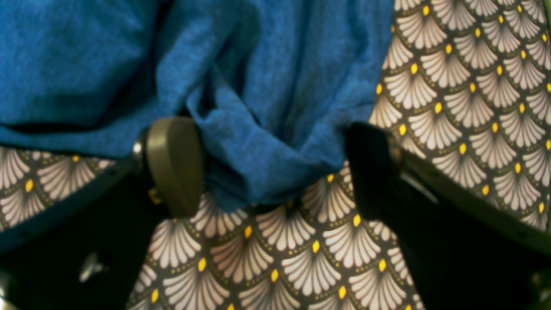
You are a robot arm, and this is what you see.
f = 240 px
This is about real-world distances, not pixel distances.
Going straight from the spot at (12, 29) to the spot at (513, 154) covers 269 mm.
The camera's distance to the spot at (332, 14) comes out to 140 mm.
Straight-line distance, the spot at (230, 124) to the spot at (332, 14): 100 mm.
